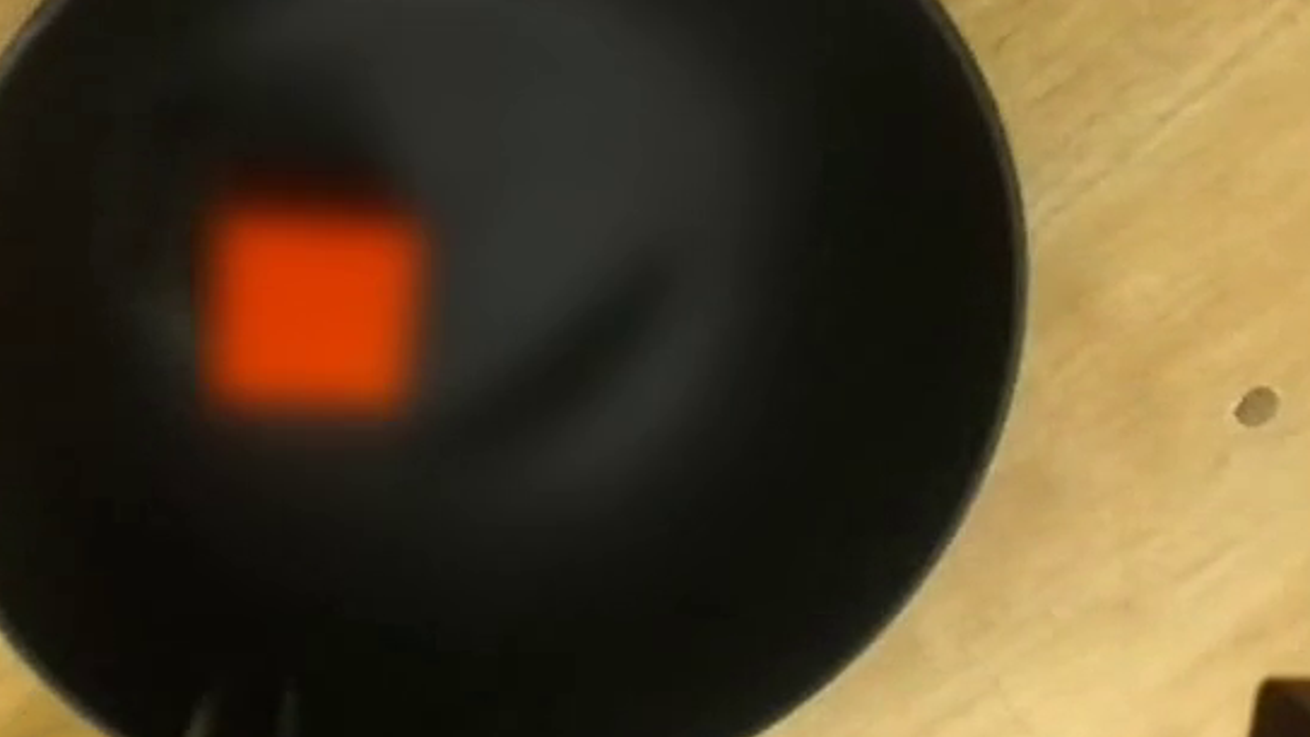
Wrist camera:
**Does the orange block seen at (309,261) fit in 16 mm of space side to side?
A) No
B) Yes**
A) No

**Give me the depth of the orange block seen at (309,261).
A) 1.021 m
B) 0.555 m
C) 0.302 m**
C) 0.302 m

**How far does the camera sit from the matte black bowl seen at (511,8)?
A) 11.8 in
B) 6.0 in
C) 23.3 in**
A) 11.8 in

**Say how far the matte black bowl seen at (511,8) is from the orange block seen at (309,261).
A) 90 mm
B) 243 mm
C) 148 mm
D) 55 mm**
D) 55 mm

